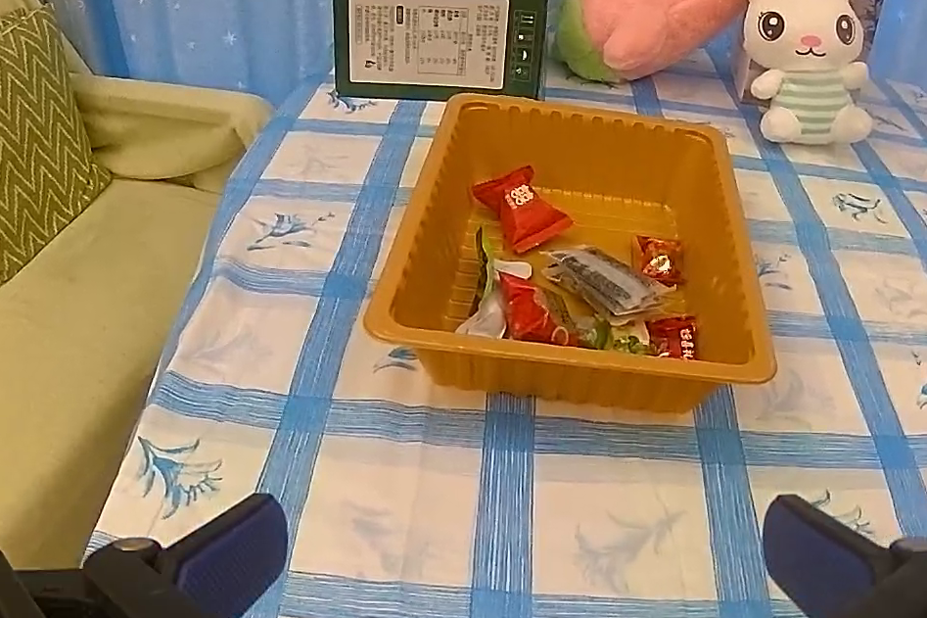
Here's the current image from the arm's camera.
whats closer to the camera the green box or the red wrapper The red wrapper.
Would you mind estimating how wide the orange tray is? 8.4 inches.
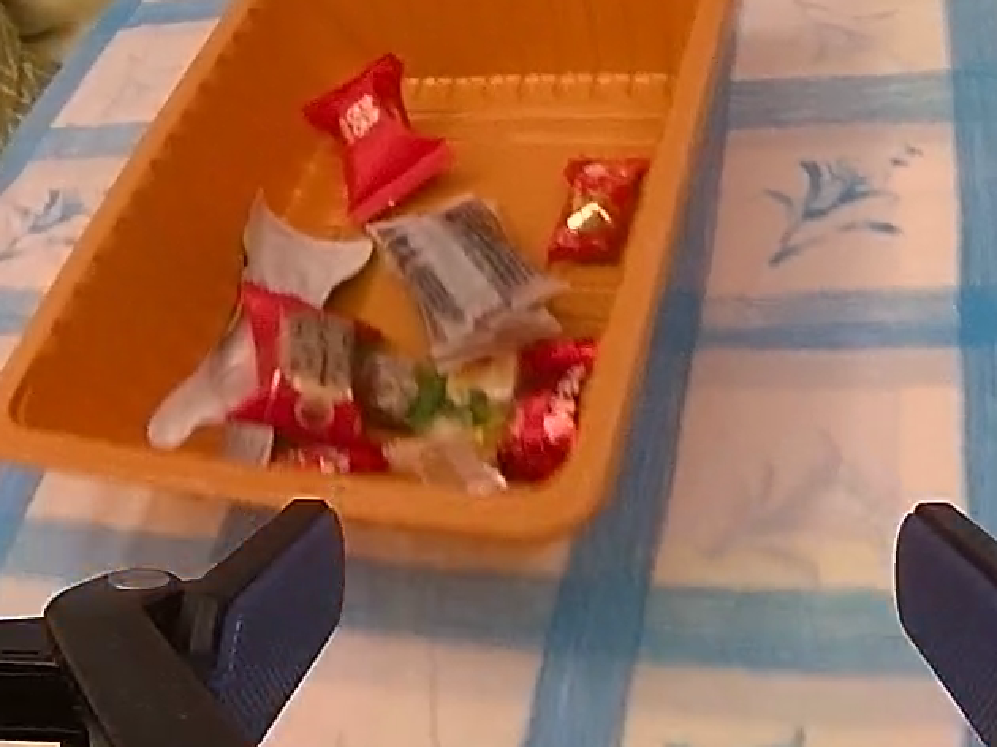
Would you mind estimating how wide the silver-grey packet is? 1.6 inches.
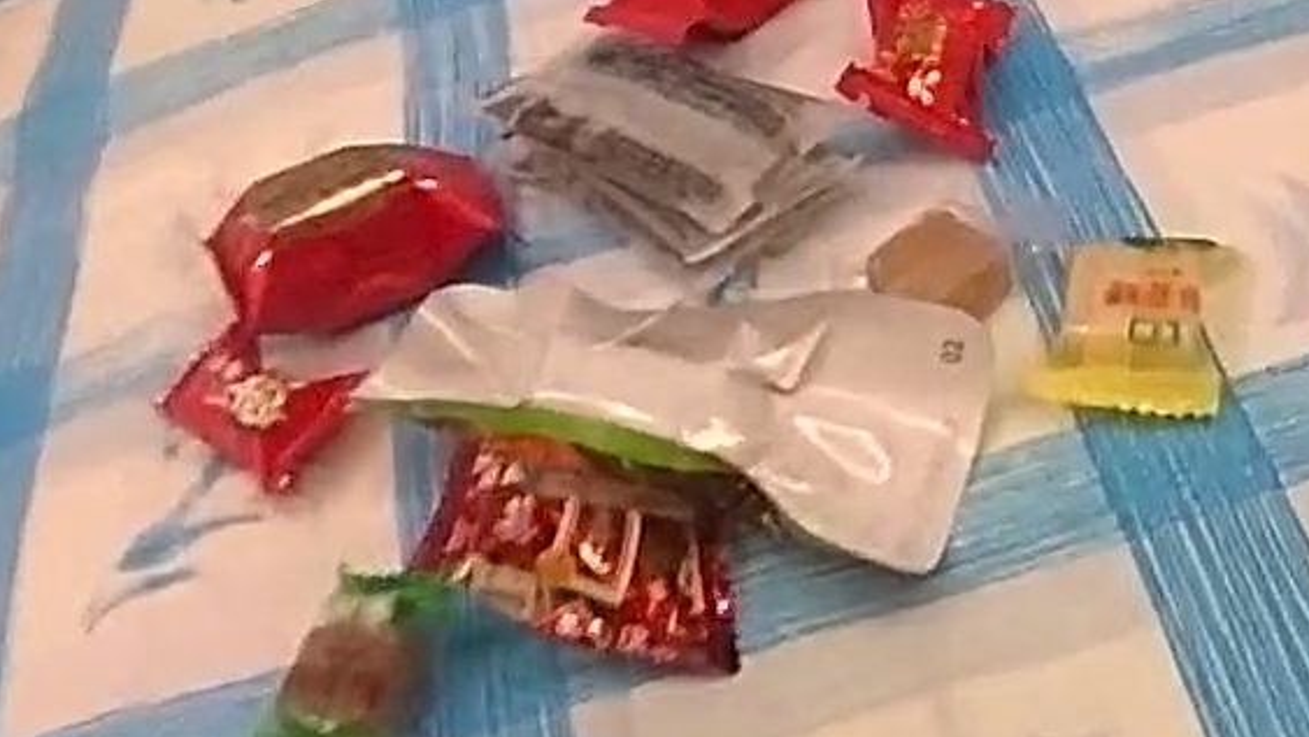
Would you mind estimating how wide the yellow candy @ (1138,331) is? 1.0 inches.
